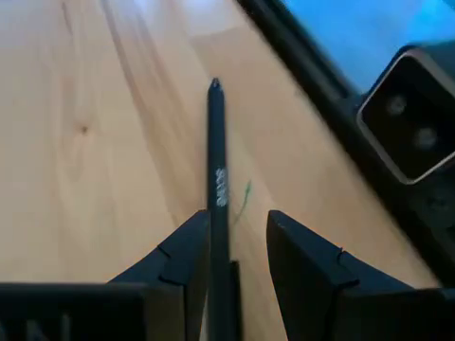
Which way, left or right in the image, would the black frame rail seen at column 374, row 172 be shoved if the pen seen at column 217, row 180 were pushed straight into it?
right
A tray lid slides in from the camera's right side. Which is hidden first: the pen seen at column 217, row 180 or the black frame rail seen at column 374, row 172?
the black frame rail
